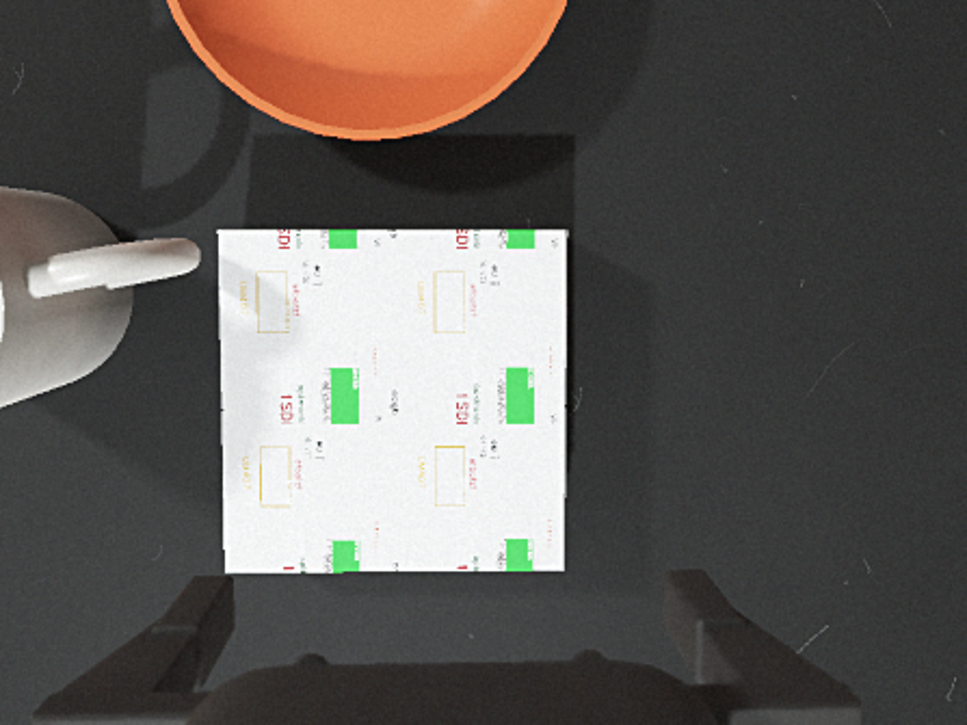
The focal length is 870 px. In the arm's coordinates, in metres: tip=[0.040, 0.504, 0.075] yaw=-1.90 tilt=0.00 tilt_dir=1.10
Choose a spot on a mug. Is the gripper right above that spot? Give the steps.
Mug: at (20, 291)
Going straight down, the gripper lands at: (450, 449)
Gap right in the picture ≈ -0.109 m
Gap up in the picture ≈ 0.053 m
Picture right, in the arm's axes = (cos(yaw), sin(yaw)) = (cos(-1.90), sin(-1.90)) = (-0.323, -0.946)
Picture up, in the arm's axes = (-sin(yaw), cos(yaw)) = (0.946, -0.323)
Move = gap right · picture right + gap up · picture up = -0.109 · (-0.323, -0.946) + 0.053 · (0.946, -0.323) = (0.085, 0.086) m
Target = tip + move = (0.040, 0.504) + (0.085, 0.086) = (0.125, 0.590) m
Distance to move = √(0.085² + 0.086²) = 0.121 m
Lined up (within 0.02 m)? 0.121 ≥ 0.02, so no
